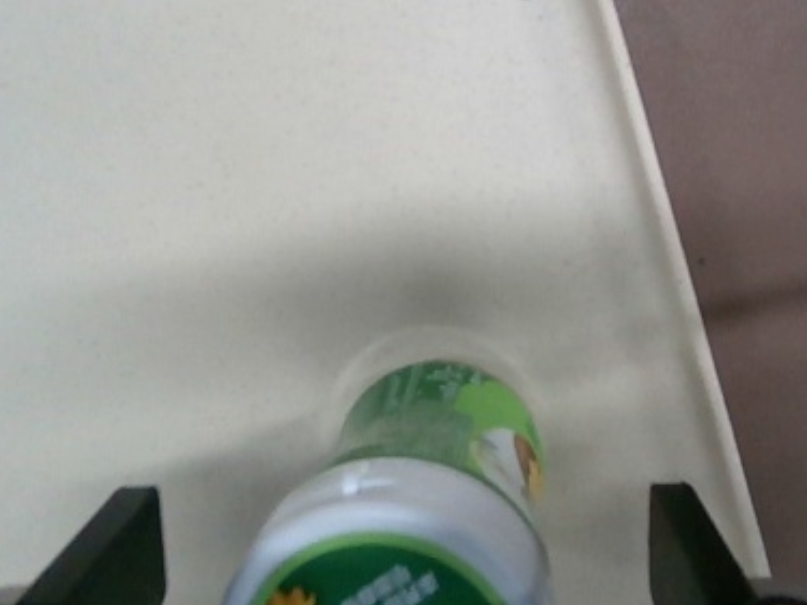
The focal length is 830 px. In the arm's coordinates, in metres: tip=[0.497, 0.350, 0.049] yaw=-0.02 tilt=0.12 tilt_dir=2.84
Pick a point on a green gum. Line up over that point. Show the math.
Green gum: at (414, 552)
Where the gripper would land: (413, 492)
Offset right in the picture ~ 0.005 m
Offset up in the picture ~ 0.003 m
Picture right, in the arm's axes = (cos(yaw), sin(yaw)) = (cos(-0.02), sin(-0.02)) = (1.000, -0.020)
Picture up, in the arm's axes = (-sin(yaw), cos(yaw)) = (0.020, 1.000)
Move = offset right * picture right + offset up * picture up = 0.005 * (1.000, -0.020) + 0.003 * (0.020, 1.000) = (0.005, 0.003) m
Goal = tip + move = (0.497, 0.350) + (0.005, 0.003) = (0.502, 0.353) m
Distance to move = sqrt(0.005**2 + 0.003**2) = 0.006 m
Already lined up (within 0.02 m)? 0.006 < 0.02, so yes
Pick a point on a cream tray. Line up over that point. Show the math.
Cream tray: at (91, 78)
Where the gripper would land: (413, 492)
Offset right in the picture ~ -0.090 m
Offset up in the picture ~ 0.083 m
Picture right, in the arm's axes = (cos(yaw), sin(yaw)) = (cos(-0.02), sin(-0.02)) = (1.000, -0.020)
Picture up, in the arm's axes = (-sin(yaw), cos(yaw)) = (0.020, 1.000)
Move = offset right * picture right + offset up * picture up = -0.090 * (1.000, -0.020) + 0.083 * (0.020, 1.000) = (-0.088, 0.085) m
Goal = tip + move = (0.497, 0.350) + (-0.088, 0.085) = (0.409, 0.435) m
Distance to move = sqrt((-0.088)**2 + 0.085**2) = 0.122 m
Already lined up (within 0.02 m)? 0.122 >= 0.02, so no
